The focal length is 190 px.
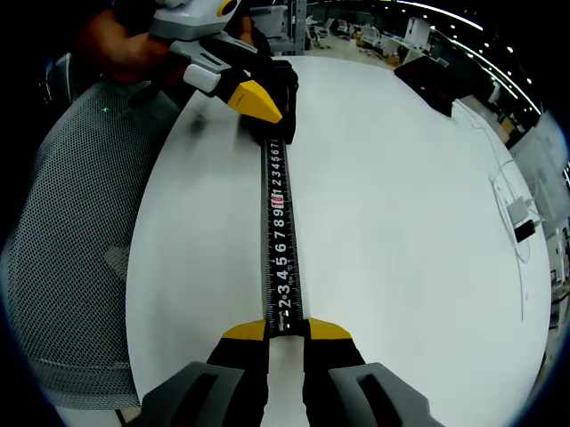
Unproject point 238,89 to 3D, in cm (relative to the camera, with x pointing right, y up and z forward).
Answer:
(-4.4, 12.1, 13.1)

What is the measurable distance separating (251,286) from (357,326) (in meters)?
0.09

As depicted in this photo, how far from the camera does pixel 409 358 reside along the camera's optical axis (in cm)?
10.3

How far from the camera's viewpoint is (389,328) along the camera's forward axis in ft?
0.38

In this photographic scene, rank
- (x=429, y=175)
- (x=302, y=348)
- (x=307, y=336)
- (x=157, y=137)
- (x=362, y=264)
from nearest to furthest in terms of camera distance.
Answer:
(x=307, y=336), (x=302, y=348), (x=362, y=264), (x=429, y=175), (x=157, y=137)

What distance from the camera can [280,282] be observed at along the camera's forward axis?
0.385ft

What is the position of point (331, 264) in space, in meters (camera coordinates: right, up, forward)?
(0.033, -0.029, 0.137)

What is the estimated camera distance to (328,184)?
0.16 m

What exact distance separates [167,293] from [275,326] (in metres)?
0.10

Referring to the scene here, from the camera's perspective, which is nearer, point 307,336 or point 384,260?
point 307,336

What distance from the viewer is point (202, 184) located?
0.546ft

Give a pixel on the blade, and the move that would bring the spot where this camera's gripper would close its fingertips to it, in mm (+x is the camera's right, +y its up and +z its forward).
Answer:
[280,231], offset (-9, 57, 10)

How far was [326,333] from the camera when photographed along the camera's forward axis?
0.08 meters

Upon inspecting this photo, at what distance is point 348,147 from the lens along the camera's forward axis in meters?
0.18

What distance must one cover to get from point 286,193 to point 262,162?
45 mm

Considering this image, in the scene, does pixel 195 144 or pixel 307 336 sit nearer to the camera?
pixel 307 336

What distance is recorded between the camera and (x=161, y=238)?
0.15m

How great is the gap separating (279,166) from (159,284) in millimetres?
151
